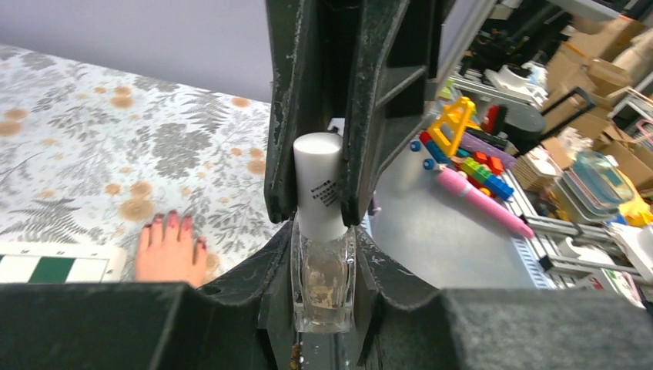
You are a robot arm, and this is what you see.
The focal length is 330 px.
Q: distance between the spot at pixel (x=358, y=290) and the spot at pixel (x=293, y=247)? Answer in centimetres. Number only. 2.7
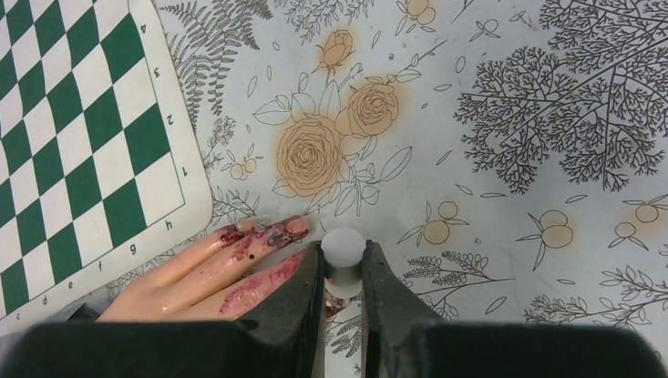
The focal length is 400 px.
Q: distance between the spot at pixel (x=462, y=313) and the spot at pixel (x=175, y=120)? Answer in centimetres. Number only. 20.6
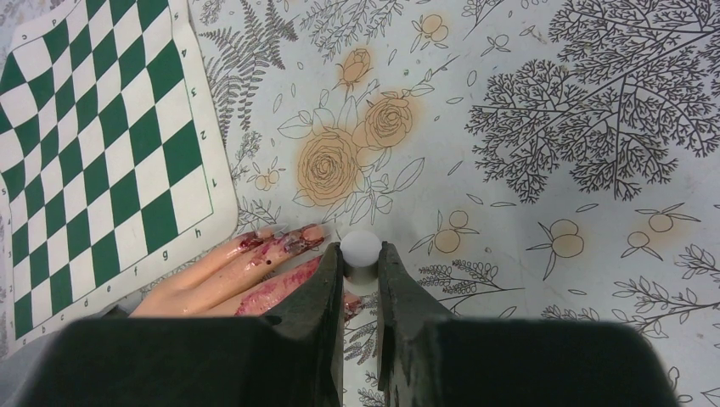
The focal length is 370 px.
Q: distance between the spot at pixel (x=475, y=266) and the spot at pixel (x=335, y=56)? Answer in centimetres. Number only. 13.7
